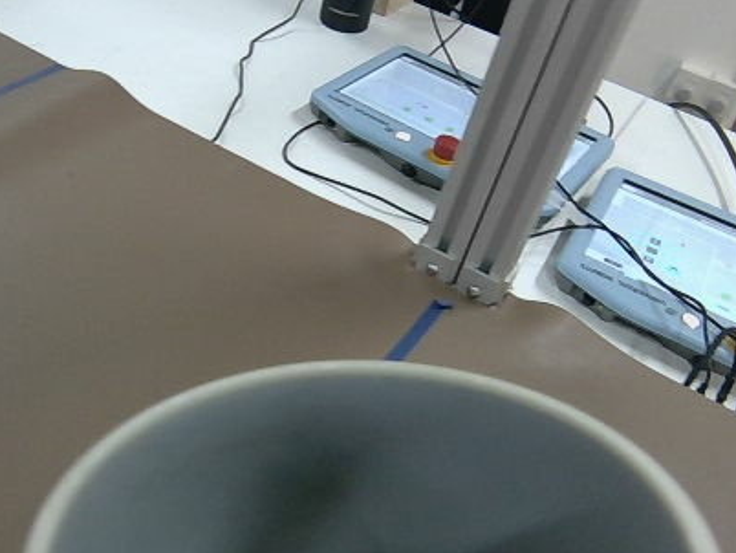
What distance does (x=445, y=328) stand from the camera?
0.573 metres

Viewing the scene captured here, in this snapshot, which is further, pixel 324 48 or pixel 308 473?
pixel 324 48

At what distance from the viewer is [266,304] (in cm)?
55.2

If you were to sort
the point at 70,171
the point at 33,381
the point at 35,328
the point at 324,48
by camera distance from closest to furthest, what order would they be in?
the point at 33,381, the point at 35,328, the point at 70,171, the point at 324,48

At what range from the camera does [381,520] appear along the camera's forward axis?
5.87 inches

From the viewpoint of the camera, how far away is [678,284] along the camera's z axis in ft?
2.668

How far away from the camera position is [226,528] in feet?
0.454

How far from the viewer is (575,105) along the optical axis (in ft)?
1.645

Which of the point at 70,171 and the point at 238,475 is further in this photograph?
the point at 70,171

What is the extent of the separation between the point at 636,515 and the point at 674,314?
0.698m

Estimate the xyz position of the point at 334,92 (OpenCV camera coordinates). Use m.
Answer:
(-0.039, -0.206, 0.953)

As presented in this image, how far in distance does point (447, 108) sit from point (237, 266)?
48.3cm

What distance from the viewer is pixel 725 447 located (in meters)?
0.552

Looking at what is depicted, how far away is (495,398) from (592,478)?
1.9cm

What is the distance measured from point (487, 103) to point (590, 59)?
66mm

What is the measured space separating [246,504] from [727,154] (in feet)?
3.620

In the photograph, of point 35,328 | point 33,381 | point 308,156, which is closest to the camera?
point 33,381

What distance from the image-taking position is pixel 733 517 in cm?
50.8

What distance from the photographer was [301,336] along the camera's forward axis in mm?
537

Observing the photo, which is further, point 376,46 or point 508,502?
point 376,46

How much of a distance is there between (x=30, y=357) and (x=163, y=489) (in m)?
0.380

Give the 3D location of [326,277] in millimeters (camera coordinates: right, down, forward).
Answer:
(-29, 1, 587)

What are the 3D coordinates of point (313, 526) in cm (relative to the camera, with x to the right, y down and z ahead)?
(-1.0, 4.4, 14.9)
